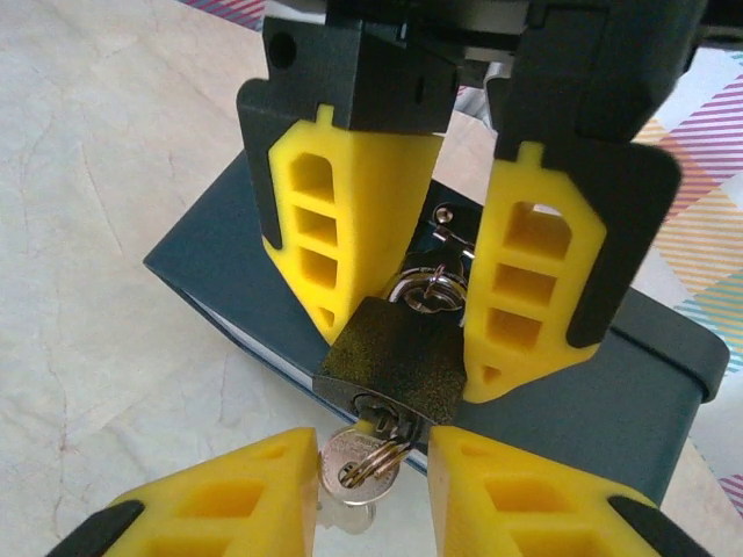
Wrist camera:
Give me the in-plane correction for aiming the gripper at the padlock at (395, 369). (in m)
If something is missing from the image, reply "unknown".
0.005 m to the right, 0.010 m up.
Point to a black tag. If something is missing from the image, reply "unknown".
unknown
